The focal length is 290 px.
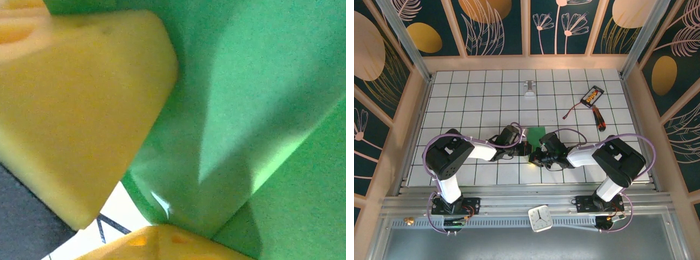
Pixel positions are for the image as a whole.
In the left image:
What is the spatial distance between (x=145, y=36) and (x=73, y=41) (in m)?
0.01

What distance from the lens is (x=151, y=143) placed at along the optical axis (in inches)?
2.97

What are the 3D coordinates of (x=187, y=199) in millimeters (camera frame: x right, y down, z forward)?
(4, 18, 75)

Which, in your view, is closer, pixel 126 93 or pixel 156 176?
pixel 126 93

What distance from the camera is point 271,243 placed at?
2.55 inches

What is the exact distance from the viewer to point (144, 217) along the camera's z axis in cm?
9.1

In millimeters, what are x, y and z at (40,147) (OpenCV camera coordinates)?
(-19, 2, 40)

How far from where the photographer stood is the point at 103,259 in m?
0.07

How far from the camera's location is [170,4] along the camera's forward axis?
57 millimetres

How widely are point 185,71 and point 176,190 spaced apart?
0.103 ft

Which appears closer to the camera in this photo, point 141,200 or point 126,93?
point 126,93

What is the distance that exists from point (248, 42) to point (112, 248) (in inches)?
2.29

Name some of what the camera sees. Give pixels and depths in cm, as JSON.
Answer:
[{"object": "paper", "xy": [286, 63], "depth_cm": 5.0}]

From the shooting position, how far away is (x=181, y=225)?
0.270ft

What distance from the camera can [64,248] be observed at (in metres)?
0.18

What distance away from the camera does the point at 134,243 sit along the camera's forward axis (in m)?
0.08

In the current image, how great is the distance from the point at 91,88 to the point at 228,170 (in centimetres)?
3.5

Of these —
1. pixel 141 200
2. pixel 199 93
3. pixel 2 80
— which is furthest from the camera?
pixel 141 200
